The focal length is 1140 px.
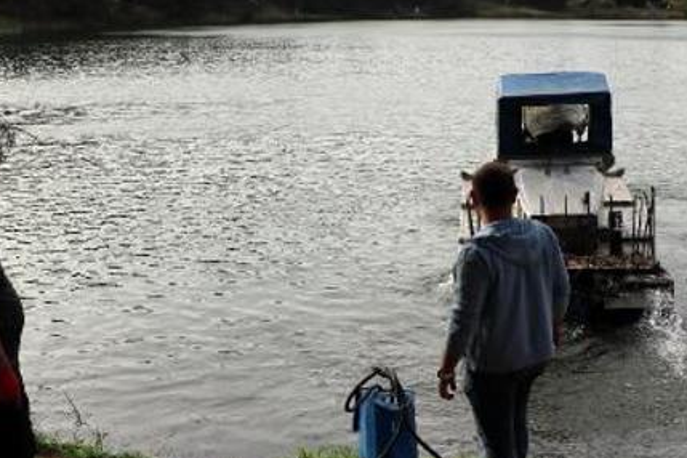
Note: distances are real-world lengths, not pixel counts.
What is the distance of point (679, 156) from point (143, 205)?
56.8ft

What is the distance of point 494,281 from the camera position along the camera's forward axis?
6.41 meters

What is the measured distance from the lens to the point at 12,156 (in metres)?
34.5

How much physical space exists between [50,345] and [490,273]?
38.3 ft

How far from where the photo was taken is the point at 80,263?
21.9 metres

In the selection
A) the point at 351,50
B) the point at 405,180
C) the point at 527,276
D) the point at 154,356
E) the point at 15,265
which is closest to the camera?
the point at 527,276

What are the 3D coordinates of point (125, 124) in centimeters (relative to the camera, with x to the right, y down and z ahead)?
(-808, -390, 4200)

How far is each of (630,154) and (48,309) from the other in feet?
74.1

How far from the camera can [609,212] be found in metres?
18.4

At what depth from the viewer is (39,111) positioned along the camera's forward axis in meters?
44.2

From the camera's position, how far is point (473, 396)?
6632mm

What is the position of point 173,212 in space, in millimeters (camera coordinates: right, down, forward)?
(-4047, -401, 26994)

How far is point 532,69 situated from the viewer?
60.6 metres

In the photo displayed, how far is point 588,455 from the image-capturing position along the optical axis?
12501 millimetres

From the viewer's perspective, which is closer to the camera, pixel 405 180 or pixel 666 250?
pixel 666 250

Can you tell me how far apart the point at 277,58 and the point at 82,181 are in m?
41.3

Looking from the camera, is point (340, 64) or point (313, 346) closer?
point (313, 346)

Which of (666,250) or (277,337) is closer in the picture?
(277,337)

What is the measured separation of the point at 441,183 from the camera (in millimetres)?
31530

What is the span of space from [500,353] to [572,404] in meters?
8.25

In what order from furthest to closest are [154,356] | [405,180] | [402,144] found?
[402,144] → [405,180] → [154,356]

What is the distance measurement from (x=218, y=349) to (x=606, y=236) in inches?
248

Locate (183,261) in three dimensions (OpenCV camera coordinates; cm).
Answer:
(-314, 64, 2217)
